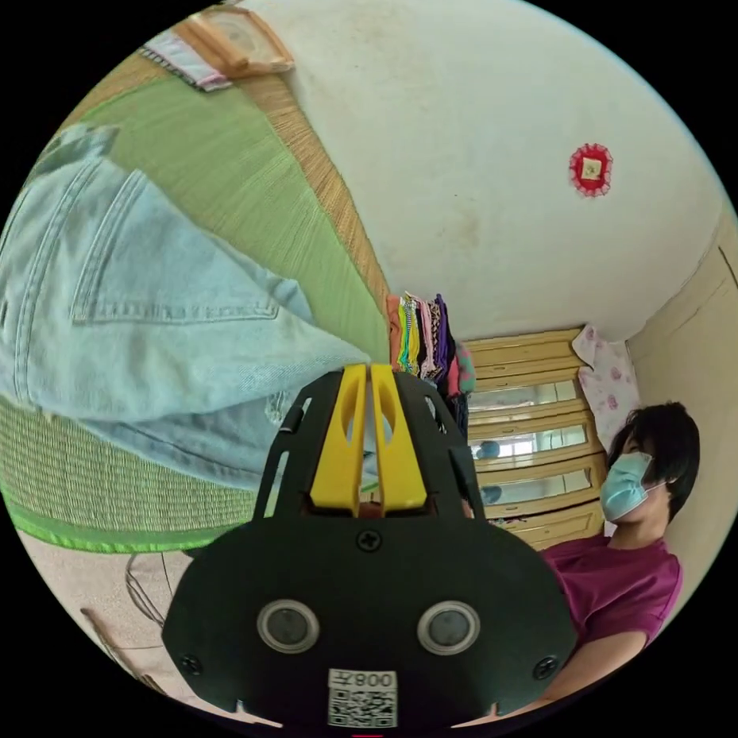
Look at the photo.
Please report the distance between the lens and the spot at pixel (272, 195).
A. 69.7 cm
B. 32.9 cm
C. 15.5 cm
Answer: B.
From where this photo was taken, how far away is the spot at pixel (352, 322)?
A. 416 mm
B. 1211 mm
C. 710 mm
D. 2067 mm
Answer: C.
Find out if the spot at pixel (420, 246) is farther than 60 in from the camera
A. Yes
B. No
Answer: B.
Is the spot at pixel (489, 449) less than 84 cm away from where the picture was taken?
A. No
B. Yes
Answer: A.
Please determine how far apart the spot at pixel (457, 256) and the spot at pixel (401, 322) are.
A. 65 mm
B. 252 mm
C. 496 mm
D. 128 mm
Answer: C.
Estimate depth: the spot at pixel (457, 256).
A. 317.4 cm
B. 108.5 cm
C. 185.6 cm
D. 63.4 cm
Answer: B.
